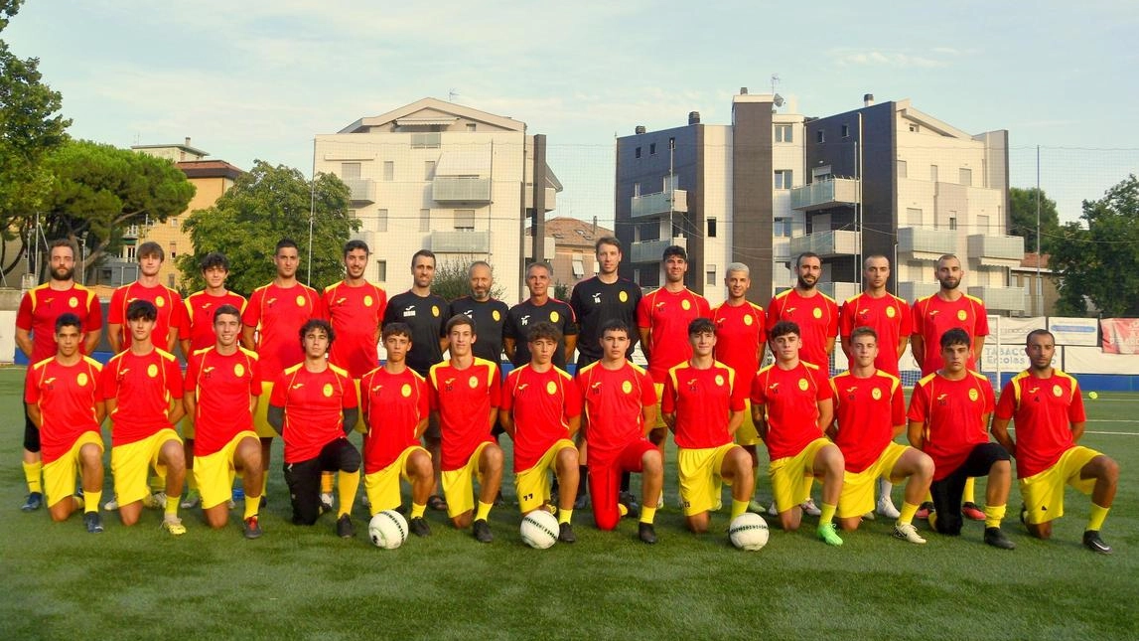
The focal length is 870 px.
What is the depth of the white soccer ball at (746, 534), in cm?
499.2
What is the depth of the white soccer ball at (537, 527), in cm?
500.4
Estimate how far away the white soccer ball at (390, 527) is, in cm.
497.3
